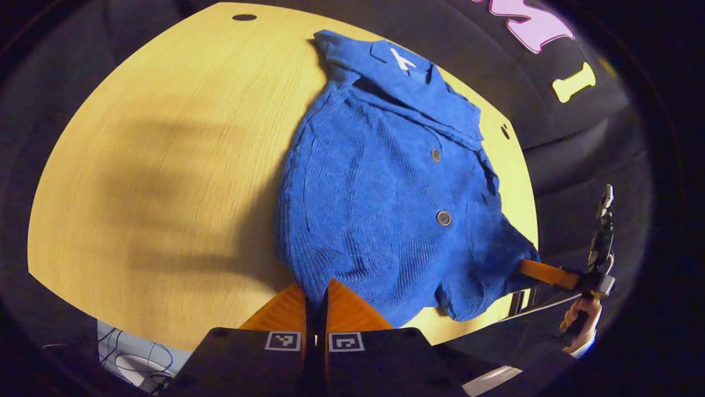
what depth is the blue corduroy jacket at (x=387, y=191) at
about 11.1 inches

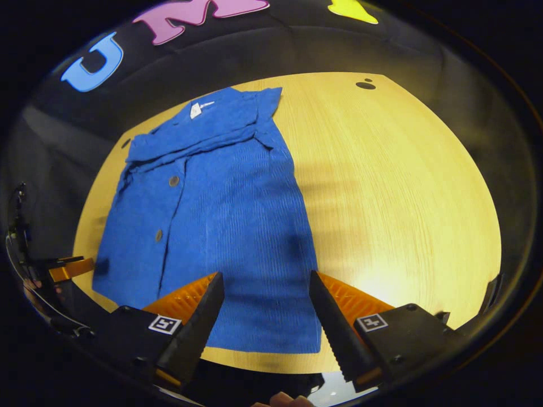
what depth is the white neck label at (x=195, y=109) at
about 17.3 inches

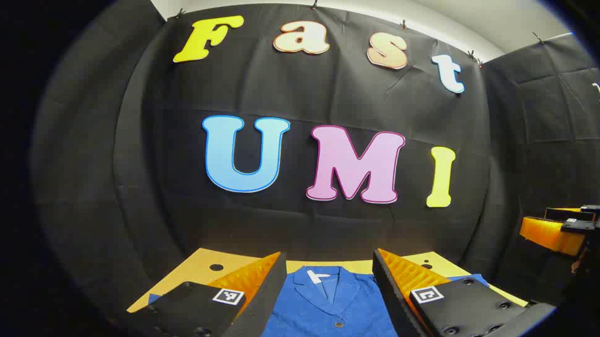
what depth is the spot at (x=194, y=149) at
about 29.2 inches

